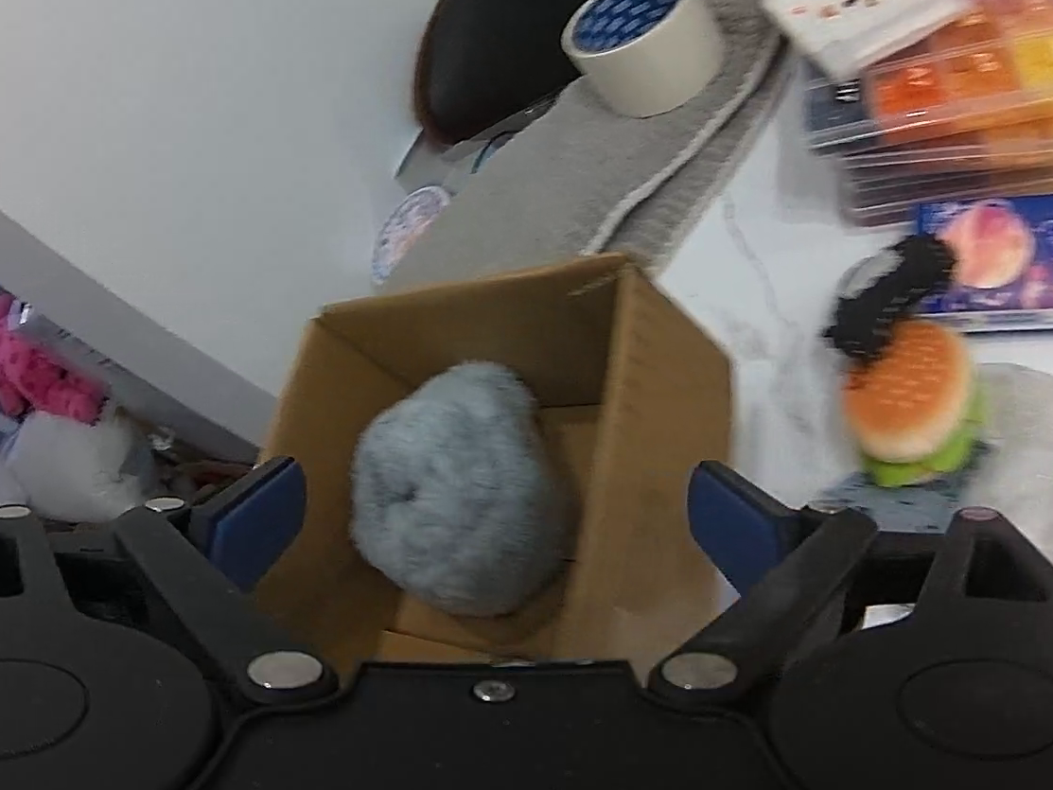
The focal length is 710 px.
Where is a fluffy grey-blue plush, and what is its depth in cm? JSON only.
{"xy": [462, 517], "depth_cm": 23.4}
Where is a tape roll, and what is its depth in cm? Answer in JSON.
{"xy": [645, 43], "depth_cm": 35.4}
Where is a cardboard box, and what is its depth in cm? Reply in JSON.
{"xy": [629, 384], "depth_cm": 19.3}
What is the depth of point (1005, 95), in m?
0.197
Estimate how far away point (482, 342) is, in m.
0.280
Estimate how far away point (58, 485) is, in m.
1.394
